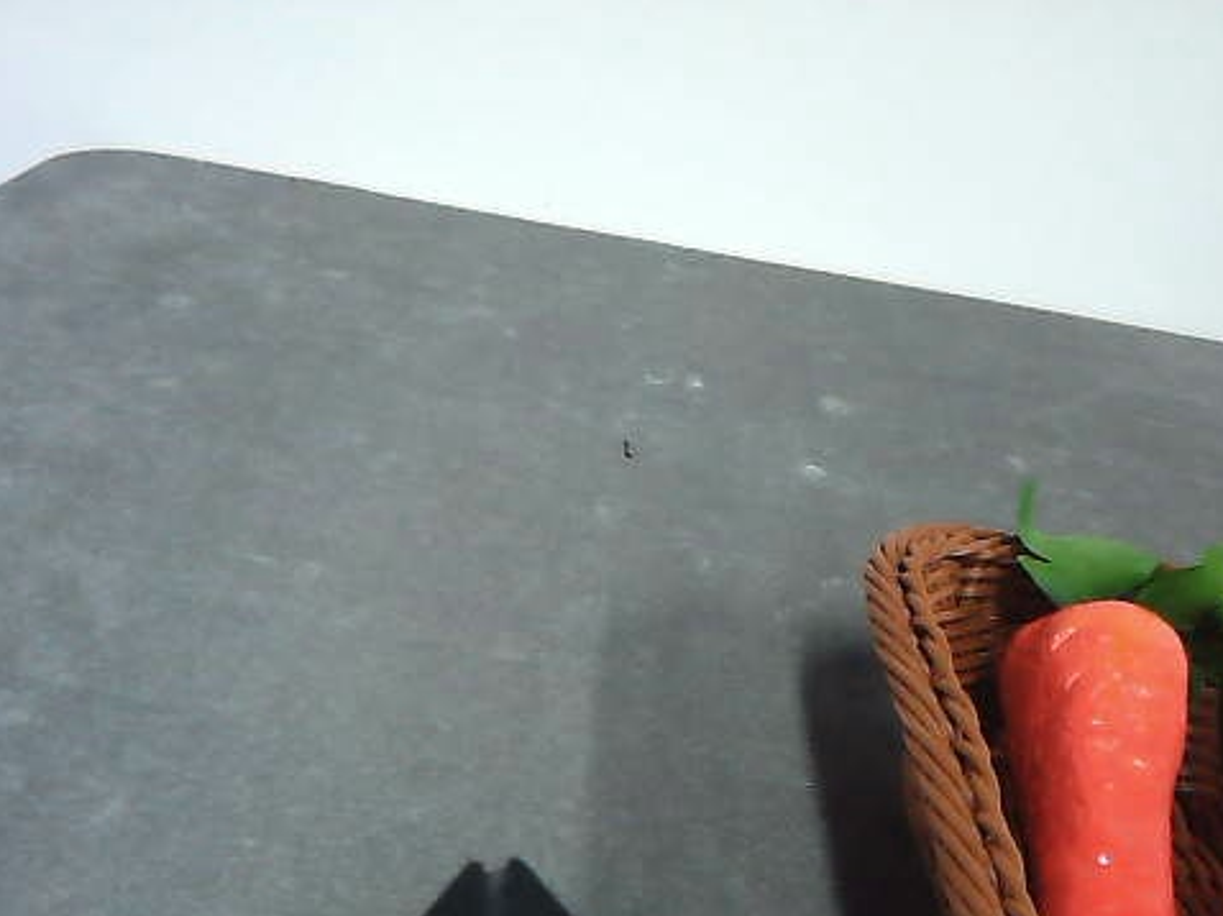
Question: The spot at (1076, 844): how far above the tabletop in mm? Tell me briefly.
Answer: Its height is 47 mm.

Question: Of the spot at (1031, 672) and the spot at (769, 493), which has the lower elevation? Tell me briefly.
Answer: The spot at (769, 493) is lower.

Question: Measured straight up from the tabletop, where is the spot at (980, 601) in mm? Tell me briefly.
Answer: Its height is 52 mm.

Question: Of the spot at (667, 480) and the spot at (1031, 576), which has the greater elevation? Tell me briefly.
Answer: It's the spot at (1031, 576).

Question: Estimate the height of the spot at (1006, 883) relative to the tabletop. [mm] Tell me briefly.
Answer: Its height is 66 mm.

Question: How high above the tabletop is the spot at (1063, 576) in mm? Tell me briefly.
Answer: Its height is 69 mm.

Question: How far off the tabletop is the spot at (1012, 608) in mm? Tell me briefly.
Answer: It's 53 mm up.

